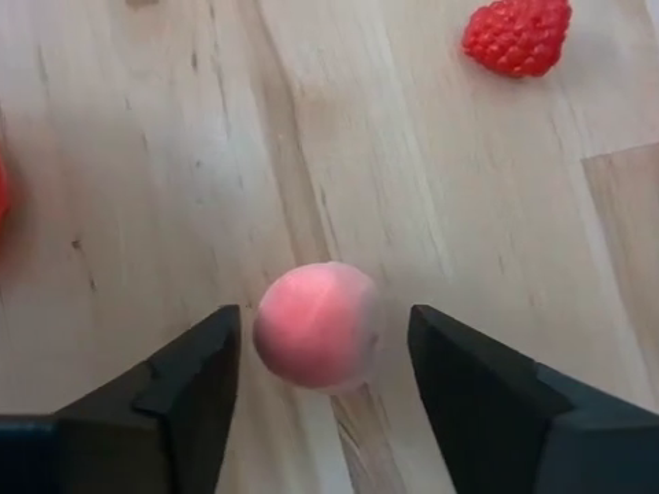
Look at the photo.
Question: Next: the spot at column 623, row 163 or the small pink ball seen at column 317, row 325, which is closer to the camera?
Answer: the small pink ball seen at column 317, row 325

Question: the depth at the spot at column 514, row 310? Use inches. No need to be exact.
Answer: around 5 in

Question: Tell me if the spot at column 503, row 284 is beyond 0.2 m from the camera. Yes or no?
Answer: no

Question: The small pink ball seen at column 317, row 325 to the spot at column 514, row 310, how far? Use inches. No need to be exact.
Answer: around 3 in

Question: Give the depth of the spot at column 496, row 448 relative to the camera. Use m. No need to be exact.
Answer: around 0.07 m

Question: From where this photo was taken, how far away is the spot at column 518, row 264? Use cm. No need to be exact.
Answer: around 14 cm

